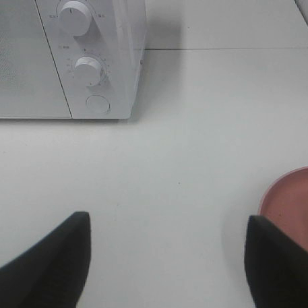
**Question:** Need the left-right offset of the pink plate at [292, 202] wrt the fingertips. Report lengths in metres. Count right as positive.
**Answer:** 0.148

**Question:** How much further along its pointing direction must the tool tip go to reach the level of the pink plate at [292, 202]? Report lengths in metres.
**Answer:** 0.265

